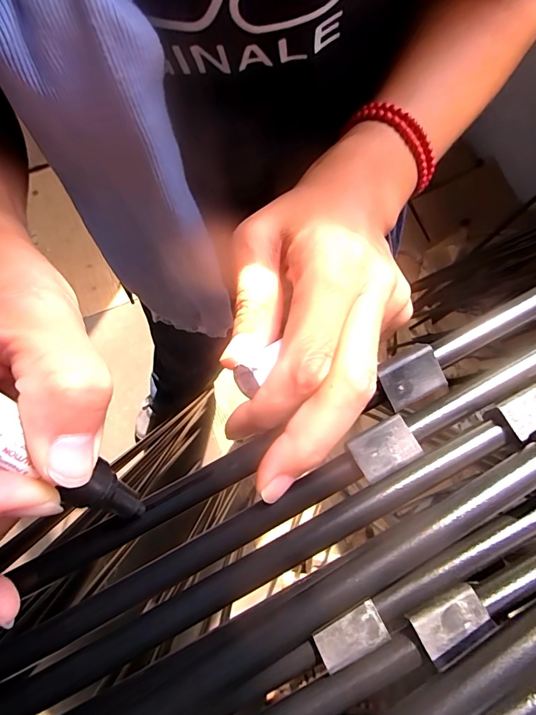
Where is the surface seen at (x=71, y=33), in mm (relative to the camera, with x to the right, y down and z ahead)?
(-68, -111, 140)

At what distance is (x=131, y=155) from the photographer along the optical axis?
0.608ft

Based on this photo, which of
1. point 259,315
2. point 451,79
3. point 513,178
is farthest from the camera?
point 513,178

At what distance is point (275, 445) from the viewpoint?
12.9 cm

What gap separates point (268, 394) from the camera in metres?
0.130

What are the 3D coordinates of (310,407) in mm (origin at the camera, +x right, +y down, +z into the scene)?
(13, 16, 128)

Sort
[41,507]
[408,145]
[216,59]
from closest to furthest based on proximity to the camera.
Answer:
[41,507] → [216,59] → [408,145]

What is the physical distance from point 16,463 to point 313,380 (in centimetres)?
8.1

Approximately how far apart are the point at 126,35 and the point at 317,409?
0.144 metres

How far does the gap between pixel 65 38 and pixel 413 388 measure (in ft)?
0.556

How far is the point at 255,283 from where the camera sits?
0.502 feet

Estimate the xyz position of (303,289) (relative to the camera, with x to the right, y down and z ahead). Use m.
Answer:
(0.011, -0.022, 0.132)

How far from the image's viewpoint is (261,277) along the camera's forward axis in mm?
153

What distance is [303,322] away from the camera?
0.129m

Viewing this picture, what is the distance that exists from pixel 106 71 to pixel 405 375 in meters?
0.153

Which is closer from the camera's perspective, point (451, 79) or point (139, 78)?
point (139, 78)

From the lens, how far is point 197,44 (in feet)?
0.549

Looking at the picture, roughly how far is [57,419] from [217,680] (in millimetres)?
91

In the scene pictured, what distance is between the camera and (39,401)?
9.3 cm

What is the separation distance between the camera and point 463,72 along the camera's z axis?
223mm

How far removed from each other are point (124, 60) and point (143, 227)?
0.241 ft

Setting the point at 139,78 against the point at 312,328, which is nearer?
the point at 312,328

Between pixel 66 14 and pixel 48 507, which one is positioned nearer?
pixel 48 507
